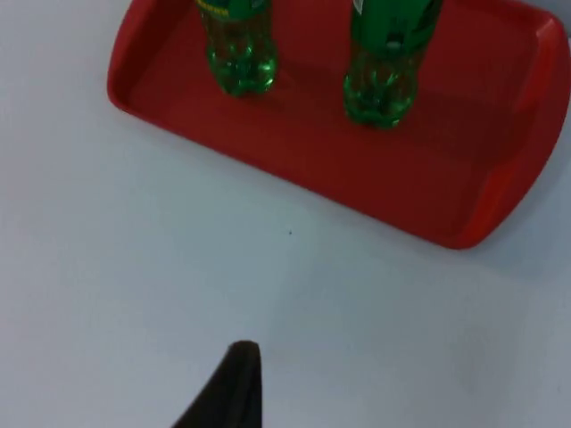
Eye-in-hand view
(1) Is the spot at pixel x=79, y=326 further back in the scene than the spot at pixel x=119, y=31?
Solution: no
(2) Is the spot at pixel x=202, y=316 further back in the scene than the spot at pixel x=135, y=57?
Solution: no
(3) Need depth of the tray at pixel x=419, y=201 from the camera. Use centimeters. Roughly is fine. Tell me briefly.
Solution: Roughly 44 centimetres.
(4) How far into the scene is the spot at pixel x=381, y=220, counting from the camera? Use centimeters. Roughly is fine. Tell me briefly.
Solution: Its depth is about 44 centimetres.
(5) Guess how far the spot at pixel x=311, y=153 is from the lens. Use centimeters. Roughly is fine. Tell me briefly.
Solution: The depth is 46 centimetres.
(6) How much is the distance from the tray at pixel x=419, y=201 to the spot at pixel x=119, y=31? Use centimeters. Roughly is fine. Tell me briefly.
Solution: The distance is about 30 centimetres.
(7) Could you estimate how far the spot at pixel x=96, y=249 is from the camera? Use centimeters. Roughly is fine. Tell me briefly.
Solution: Looks like 44 centimetres.
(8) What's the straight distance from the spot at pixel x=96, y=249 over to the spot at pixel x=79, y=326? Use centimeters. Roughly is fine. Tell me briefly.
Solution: Around 6 centimetres, point to point.
